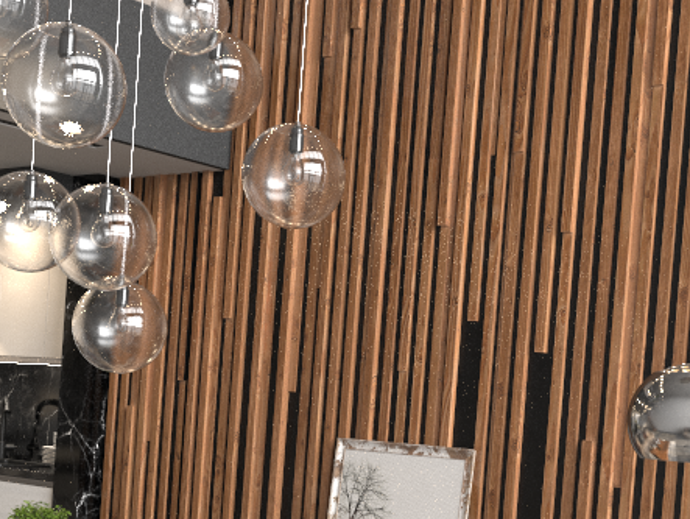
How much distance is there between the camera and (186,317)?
6.55 metres

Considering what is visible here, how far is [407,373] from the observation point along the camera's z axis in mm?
5620

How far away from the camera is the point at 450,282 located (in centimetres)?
554

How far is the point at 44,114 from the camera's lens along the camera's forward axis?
269cm

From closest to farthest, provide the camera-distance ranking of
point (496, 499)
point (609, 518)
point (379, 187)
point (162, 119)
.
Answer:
point (609, 518)
point (496, 499)
point (379, 187)
point (162, 119)

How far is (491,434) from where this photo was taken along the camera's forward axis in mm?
5293

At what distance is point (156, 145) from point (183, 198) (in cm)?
55

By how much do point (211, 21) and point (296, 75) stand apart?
3329 mm

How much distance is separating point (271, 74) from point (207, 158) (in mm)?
476

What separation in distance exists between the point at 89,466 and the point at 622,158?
319 cm

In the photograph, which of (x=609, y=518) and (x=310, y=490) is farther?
(x=310, y=490)

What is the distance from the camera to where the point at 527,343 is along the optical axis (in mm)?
5232

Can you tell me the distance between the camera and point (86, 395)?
22.3ft

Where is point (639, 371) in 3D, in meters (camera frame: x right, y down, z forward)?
(1.06, 0.40, 4.88)

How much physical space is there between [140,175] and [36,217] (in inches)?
143

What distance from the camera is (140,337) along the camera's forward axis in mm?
3463

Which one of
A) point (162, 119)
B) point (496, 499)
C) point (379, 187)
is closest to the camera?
point (496, 499)

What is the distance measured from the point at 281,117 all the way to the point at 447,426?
172 cm

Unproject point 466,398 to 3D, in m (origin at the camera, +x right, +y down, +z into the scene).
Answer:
(0.48, 0.55, 5.41)

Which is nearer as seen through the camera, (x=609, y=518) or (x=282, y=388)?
(x=609, y=518)

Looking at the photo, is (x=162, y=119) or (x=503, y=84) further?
(x=162, y=119)

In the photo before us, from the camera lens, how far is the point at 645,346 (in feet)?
16.1

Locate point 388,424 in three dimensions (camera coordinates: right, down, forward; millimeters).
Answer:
(180, 686, 5655)
